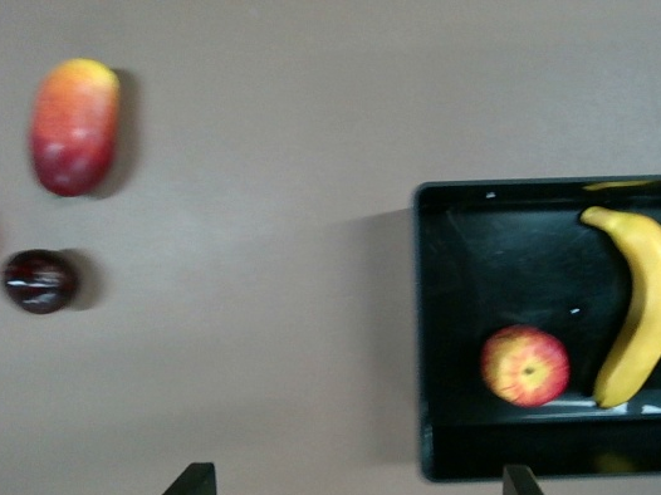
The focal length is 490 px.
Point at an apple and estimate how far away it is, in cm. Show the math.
Location: (524, 361)
Opposite edges: (481, 365), (568, 365)
Span in pixels = 568 - 481 = 87 px
Real span ~ 7.4 cm
Distance = focal length * real span / span in pixels = 490 * 7.4 / 87 = 41.7 cm
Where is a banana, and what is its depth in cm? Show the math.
Location: (646, 245)
Opposite edges: (630, 212), (642, 384)
Span in pixels = sqrt((642 - 630)**2 + (384 - 212)**2) = 172 px
Real span ~ 15.9 cm
Distance = focal length * real span / span in pixels = 490 * 15.9 / 172 = 45.3 cm
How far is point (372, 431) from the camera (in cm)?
50.0
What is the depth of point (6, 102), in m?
0.456
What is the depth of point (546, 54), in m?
0.444
